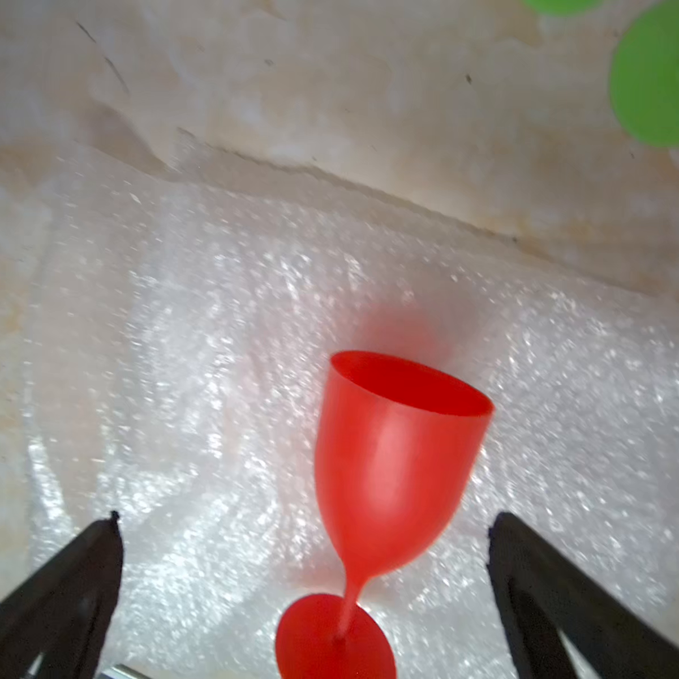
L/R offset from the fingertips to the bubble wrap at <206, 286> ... 6.1 centimeters to the left.
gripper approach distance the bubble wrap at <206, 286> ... 16.9 centimeters.
